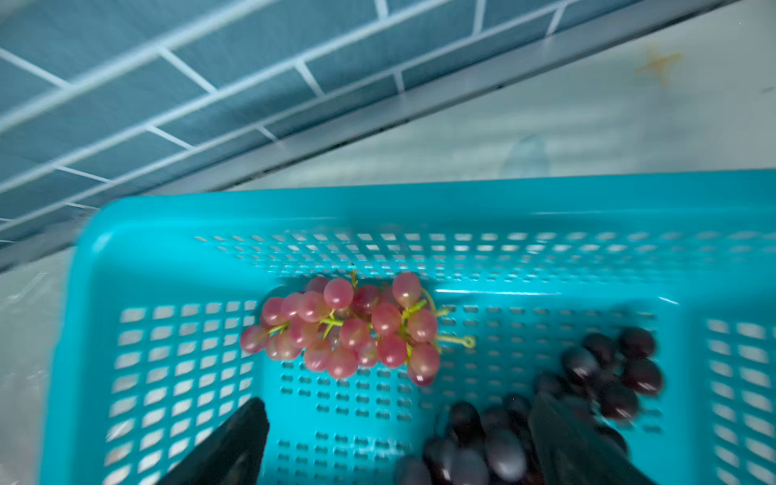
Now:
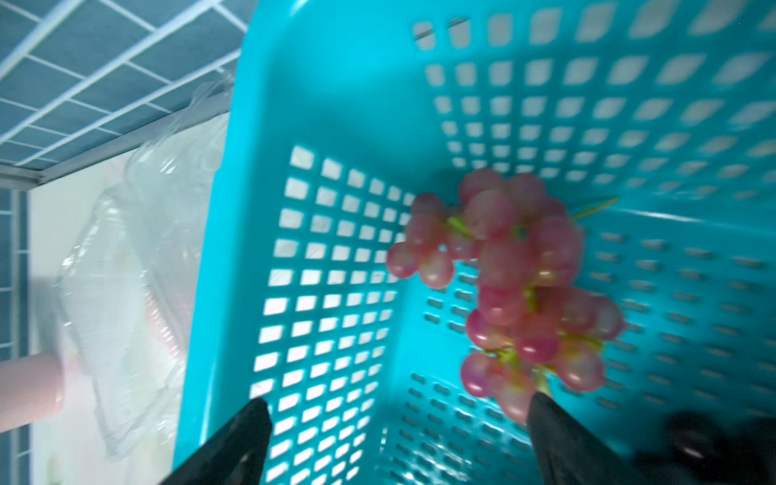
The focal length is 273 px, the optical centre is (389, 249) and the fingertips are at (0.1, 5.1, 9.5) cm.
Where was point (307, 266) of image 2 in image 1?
[150, 388]
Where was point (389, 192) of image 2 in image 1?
[227, 306]
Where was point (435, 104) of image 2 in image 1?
[237, 257]
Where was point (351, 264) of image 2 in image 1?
[198, 372]
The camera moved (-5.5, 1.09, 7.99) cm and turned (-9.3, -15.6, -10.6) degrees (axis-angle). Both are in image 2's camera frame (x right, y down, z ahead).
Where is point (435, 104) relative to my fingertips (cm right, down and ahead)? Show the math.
Same point in image 1: (237, 257)
Lens distortion: small
Without the rotation = (237, 257) rotated by (9.3, 15.6, 10.6) degrees = (327, 195)
Parallax in x = 327 − 435 = -108 px
Pixels from centre = 327 − 389 = -62 px
Depth = (focal length × move right − pixels from centre × move ahead) / parallax = (273 × (-5.5) − (-62) × 7.99) / (-108) = (-1501.5 − (-495.38)) / (-108) = -1006.12 / (-108) = 9.3 cm
Right of the camera ≈ 1.6 cm
Down from the camera ≈ -4.6 cm
From the fingertips = (right, down, depth) − fingertips = (1.6, -4.6, 9.3) − (0.1, 5.1, 9.5) = (1.5, -9.7, -0.2) cm
Would the fingertips close on that exact spot? no
